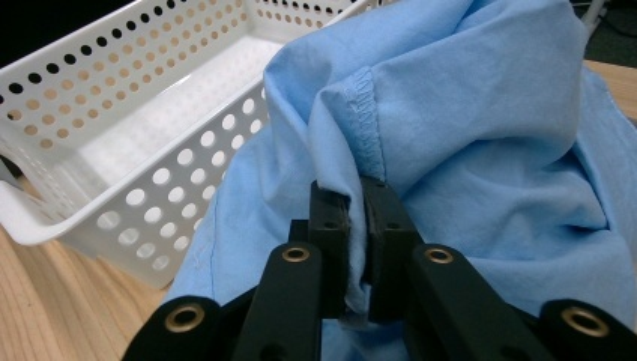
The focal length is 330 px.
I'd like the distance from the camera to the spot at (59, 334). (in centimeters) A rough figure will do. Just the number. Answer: 19
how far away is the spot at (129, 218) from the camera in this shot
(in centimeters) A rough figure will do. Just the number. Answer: 15
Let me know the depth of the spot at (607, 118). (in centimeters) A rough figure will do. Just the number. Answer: 12
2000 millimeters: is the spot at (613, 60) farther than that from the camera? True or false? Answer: false
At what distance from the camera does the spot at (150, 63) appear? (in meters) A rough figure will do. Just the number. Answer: 0.32
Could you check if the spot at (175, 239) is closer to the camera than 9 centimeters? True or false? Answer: false
